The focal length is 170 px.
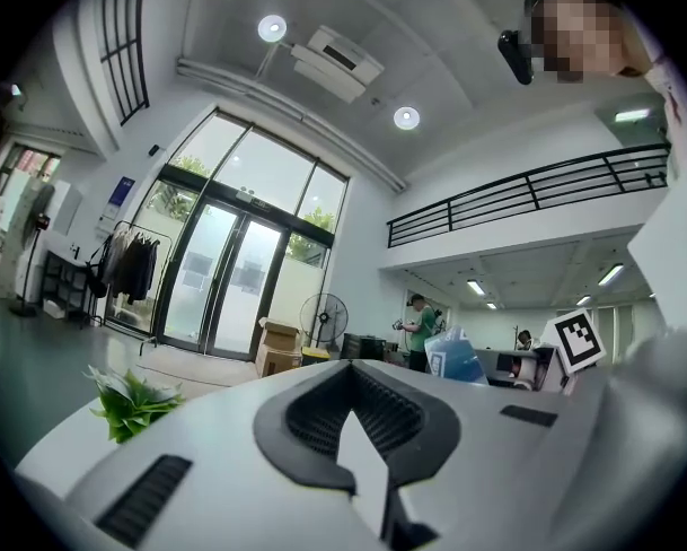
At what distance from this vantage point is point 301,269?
3.080 meters

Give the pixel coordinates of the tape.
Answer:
[452, 357]

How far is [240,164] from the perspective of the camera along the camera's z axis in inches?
100.86

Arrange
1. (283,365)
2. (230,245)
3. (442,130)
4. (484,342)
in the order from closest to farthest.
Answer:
(283,365) < (230,245) < (442,130) < (484,342)

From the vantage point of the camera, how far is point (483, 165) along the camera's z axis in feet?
7.792

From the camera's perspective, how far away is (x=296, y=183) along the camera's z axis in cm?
318.2

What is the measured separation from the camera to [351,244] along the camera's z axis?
341.7cm

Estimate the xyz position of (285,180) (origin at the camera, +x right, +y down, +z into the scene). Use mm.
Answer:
(-1149, -1899, 3064)

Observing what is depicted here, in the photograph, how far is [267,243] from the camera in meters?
2.774

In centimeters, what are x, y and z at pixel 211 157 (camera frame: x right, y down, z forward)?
(-234.6, -209.5, 224.1)

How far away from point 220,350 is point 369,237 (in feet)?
11.487

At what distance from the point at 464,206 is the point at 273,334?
3856mm

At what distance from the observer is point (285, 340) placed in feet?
7.585

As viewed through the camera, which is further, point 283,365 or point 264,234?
point 264,234

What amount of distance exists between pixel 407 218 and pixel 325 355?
3.313 meters

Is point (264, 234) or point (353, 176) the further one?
point (353, 176)

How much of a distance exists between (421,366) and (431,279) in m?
3.018

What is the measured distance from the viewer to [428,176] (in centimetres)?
350.2
